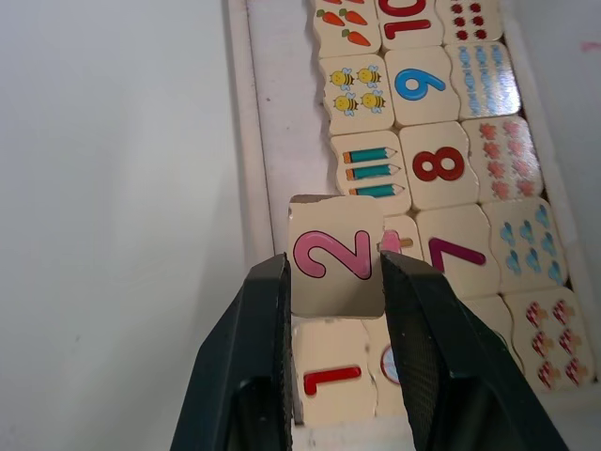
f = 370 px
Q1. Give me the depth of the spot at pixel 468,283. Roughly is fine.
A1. 14 centimeters.

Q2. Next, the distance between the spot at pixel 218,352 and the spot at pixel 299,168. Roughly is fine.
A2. 10 centimeters.

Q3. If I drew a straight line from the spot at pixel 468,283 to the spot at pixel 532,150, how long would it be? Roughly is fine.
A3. 6 centimeters.

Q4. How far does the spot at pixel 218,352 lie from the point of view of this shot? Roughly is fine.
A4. 7 centimeters.

